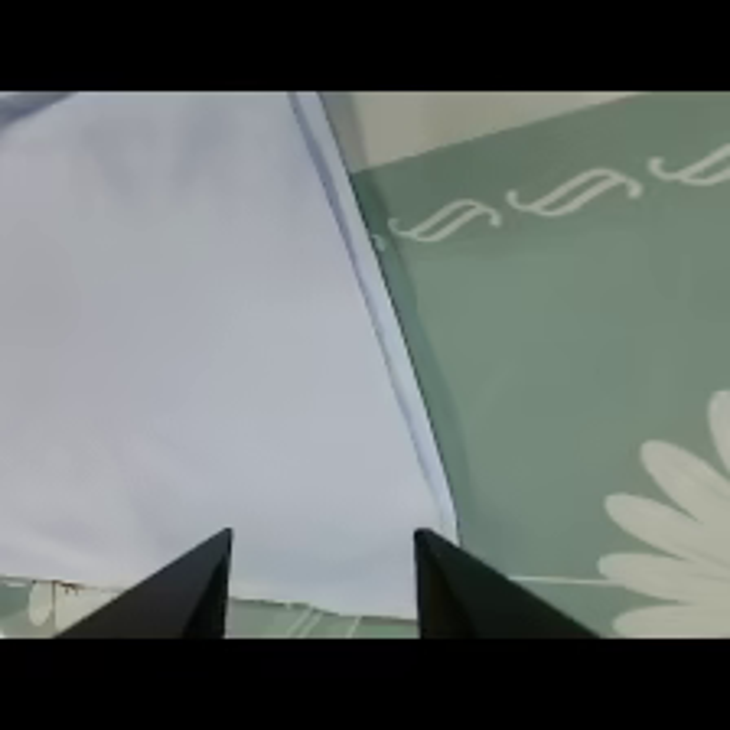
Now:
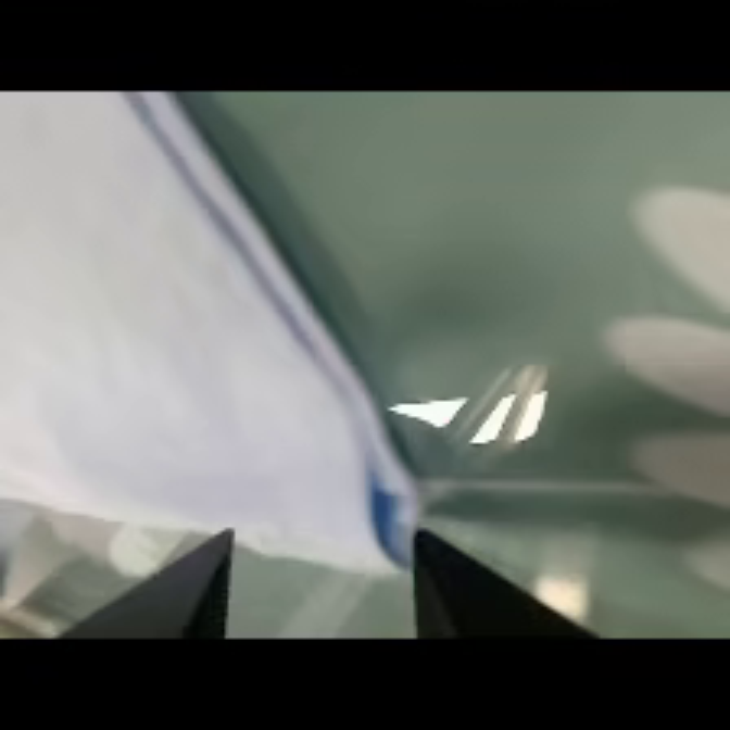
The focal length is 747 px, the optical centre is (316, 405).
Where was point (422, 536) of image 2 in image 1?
on the gripper
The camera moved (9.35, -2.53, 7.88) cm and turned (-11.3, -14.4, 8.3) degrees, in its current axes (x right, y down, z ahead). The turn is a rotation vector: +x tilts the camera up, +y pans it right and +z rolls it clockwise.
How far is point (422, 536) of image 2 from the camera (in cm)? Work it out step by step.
Same point in image 1: it moves with the camera, so can't triangulate
Depth by eye ≈ 18.8 cm
